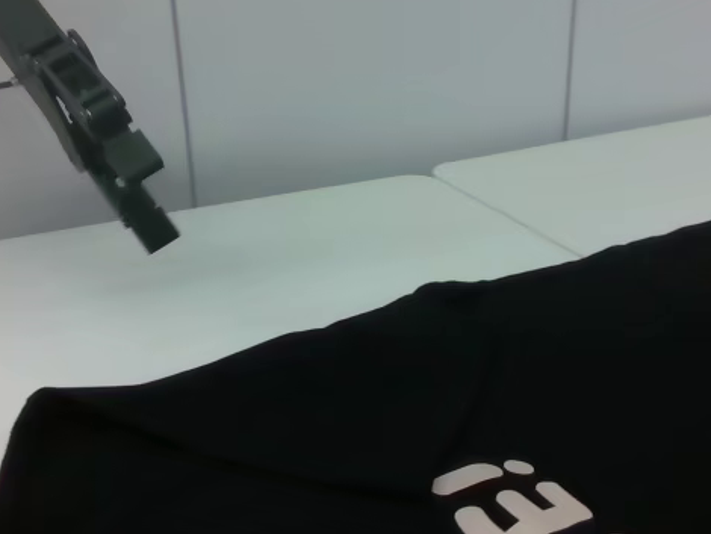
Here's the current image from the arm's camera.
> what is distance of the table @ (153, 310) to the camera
61.5 cm, roughly.
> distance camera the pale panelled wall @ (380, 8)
Roughly 84.6 cm from the viewpoint.
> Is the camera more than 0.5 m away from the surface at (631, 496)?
No
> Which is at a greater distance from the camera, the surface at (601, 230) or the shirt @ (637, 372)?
The surface at (601, 230) lies farther out.
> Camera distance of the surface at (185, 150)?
Roughly 83.2 cm.
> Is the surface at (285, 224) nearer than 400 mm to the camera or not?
No
